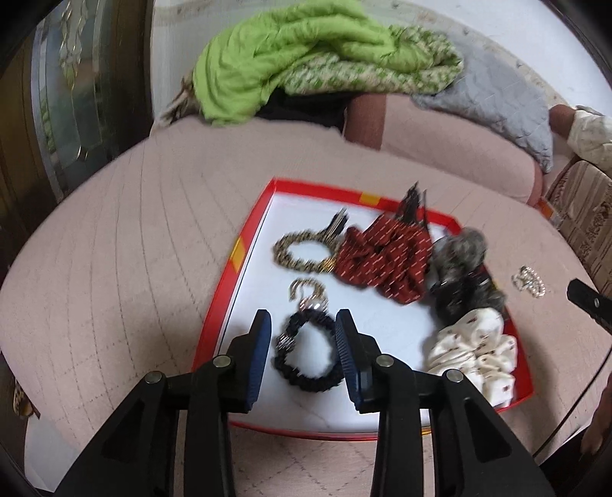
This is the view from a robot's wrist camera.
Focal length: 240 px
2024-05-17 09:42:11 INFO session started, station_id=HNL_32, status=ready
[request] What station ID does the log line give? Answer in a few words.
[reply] HNL_32
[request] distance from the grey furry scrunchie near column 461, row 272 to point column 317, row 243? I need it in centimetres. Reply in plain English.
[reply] It comes to 14.1 cm.
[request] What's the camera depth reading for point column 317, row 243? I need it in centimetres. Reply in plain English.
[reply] It's 23.5 cm away.
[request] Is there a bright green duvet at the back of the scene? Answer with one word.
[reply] Yes
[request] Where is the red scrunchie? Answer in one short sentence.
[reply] The red scrunchie is on the white tray, next to the grey furry scrunchie.
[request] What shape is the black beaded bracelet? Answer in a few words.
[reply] A round ring
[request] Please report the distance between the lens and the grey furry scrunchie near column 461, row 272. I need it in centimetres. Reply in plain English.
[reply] Estimated at 16.8 cm.
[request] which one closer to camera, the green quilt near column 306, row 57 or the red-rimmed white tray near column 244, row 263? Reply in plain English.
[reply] The red-rimmed white tray is nearer.
